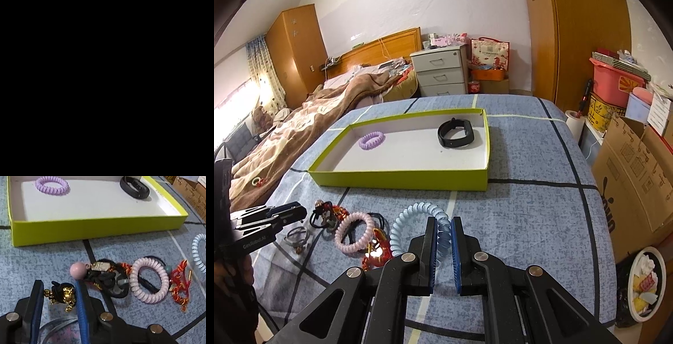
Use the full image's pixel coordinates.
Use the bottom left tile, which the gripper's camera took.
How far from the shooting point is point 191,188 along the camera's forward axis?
677mm

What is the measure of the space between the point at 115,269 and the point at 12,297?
0.317ft

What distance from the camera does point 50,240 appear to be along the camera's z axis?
0.16m

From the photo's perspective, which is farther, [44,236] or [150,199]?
[150,199]

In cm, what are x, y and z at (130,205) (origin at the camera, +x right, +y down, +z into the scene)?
(5.0, -8.8, 26.9)

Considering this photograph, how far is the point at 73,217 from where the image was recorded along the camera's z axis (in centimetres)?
20.5

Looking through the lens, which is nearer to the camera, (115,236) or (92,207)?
(115,236)

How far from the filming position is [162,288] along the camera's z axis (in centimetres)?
17.6

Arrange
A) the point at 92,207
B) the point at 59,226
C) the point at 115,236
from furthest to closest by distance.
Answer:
the point at 92,207 → the point at 115,236 → the point at 59,226

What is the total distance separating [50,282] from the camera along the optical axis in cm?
14.5

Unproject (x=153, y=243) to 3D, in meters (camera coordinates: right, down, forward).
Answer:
(0.073, -0.021, 0.231)

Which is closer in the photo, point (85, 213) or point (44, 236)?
point (44, 236)

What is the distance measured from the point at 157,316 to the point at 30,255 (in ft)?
0.48

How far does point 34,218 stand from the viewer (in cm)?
18.2

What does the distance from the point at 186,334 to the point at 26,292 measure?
0.18m

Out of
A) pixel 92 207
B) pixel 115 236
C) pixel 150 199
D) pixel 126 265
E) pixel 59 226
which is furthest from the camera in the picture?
pixel 150 199

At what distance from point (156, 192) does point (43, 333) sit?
31.8 cm

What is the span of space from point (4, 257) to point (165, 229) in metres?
0.23

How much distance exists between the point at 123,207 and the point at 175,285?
14.4 cm

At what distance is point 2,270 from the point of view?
0.434ft

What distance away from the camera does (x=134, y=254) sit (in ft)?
0.67

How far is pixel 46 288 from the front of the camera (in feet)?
0.46

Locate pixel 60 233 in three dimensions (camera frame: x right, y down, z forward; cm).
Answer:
(-4.2, -2.7, 16.0)
